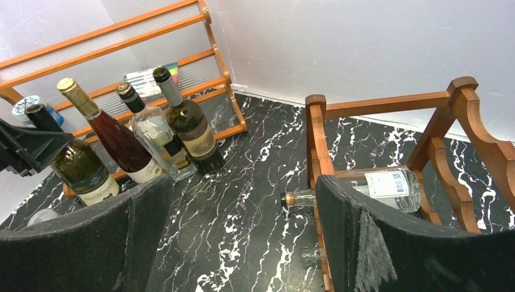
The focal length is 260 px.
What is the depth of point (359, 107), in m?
0.39
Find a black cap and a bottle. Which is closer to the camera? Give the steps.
Black cap: pixel (40, 117), depth ~ 42.0 cm
Bottle: pixel (188, 123), depth ~ 51.1 cm
Comparison: 42.0 < 51.1
Closer: black cap
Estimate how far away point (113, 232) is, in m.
0.09
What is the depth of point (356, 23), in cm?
53.5
